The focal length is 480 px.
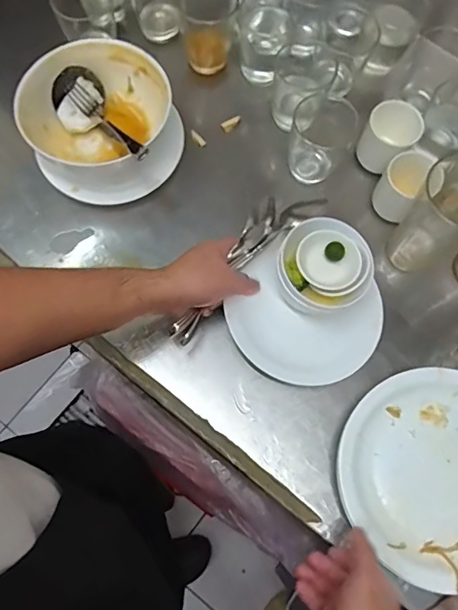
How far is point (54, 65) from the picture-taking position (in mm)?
616

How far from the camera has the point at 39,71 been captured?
2.018ft

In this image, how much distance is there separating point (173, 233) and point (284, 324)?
238 millimetres

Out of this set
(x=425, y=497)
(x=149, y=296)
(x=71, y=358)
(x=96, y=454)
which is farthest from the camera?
(x=71, y=358)

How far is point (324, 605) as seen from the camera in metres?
0.47

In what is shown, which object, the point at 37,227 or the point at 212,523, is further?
the point at 212,523

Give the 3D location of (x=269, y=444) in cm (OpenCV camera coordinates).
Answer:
(4.5, 16.2, 55.0)

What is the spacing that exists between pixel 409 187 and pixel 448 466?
0.33 m

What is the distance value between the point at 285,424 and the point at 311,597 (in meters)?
0.18

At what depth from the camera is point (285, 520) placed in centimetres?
77.6

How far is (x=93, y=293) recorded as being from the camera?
0.45 metres

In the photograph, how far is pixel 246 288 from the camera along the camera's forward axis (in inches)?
21.97

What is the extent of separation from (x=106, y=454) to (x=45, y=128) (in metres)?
0.64

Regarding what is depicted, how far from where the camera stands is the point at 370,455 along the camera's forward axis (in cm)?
54.1

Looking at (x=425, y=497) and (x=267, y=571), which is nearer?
(x=425, y=497)

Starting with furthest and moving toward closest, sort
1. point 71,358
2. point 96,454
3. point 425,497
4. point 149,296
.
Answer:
1. point 71,358
2. point 96,454
3. point 425,497
4. point 149,296

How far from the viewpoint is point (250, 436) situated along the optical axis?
1.804 ft

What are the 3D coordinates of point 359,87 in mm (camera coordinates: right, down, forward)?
(184, -305, 711)

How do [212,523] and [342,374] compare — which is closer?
[342,374]

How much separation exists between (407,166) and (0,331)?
0.49 meters

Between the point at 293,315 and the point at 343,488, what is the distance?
20.2cm

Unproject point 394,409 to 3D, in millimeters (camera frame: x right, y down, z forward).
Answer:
(188, 121, 556)

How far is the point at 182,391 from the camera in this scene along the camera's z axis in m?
0.57
